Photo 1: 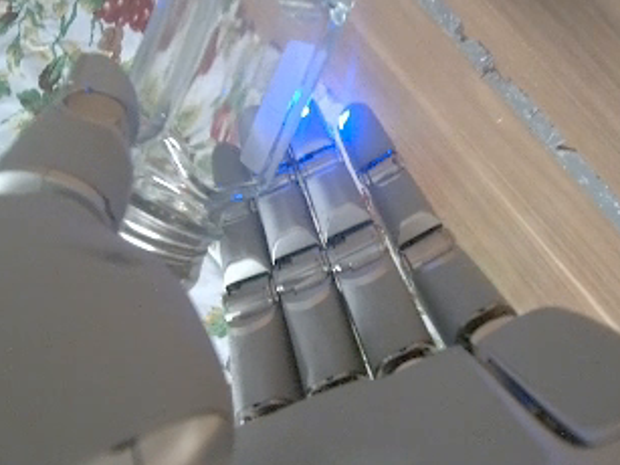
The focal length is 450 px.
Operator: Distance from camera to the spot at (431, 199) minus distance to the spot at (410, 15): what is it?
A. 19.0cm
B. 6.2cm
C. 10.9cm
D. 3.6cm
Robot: A. 19.0cm
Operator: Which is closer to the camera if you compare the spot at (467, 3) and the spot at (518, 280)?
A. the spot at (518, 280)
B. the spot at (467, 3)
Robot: B. the spot at (467, 3)
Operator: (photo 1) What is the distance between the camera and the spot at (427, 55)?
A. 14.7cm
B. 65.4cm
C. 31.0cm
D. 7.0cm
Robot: C. 31.0cm
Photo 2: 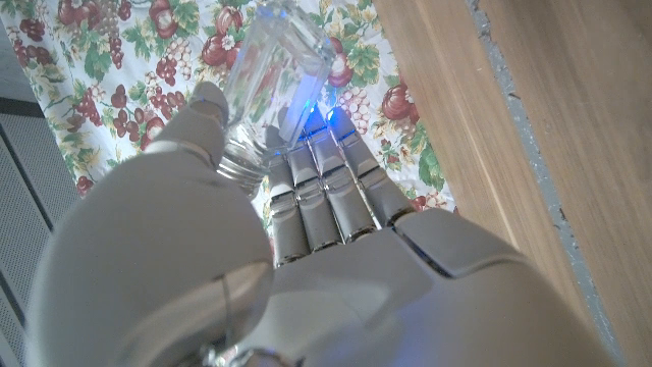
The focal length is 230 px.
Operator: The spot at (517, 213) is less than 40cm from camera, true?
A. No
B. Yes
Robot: B. Yes
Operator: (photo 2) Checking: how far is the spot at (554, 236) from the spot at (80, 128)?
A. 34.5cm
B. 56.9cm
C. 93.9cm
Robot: C. 93.9cm
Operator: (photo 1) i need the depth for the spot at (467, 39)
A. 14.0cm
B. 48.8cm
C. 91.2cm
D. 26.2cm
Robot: D. 26.2cm
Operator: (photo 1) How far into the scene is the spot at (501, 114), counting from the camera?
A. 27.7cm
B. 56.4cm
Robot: A. 27.7cm
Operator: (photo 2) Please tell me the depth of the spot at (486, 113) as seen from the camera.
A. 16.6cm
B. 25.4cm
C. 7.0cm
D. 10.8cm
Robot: B. 25.4cm
